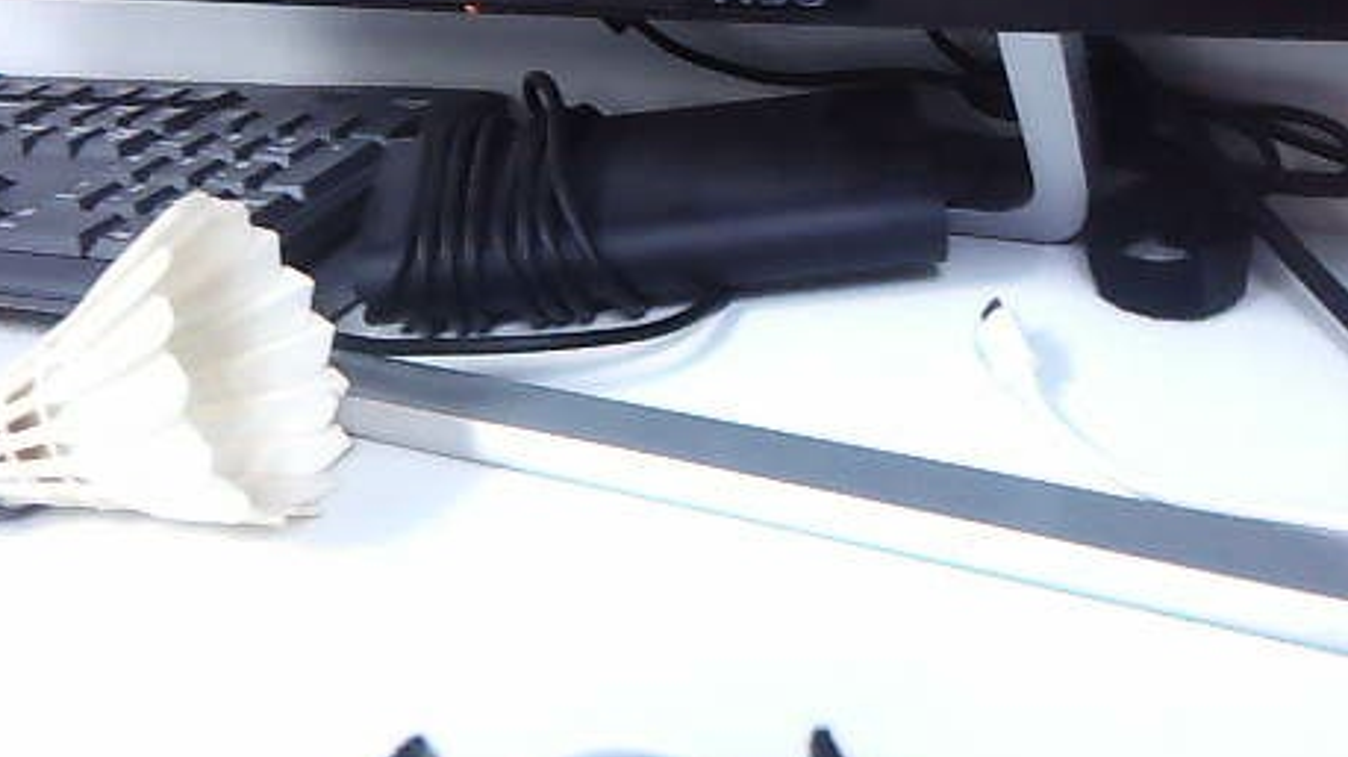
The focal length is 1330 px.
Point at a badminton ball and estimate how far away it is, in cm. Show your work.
Position in the image: (181, 399)
Edges: (69, 315), (251, 523)
Apparent size = √((251 - 69)² + (523 - 315)²) = 276 px
Actual size ≈ 5.4 cm
Distance from the camera = focal length · actual size / apparent size = 1330 · 5.4 / 276 = 26.0 cm
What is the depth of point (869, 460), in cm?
26.4
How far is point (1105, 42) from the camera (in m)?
0.334
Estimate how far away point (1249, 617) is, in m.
0.224
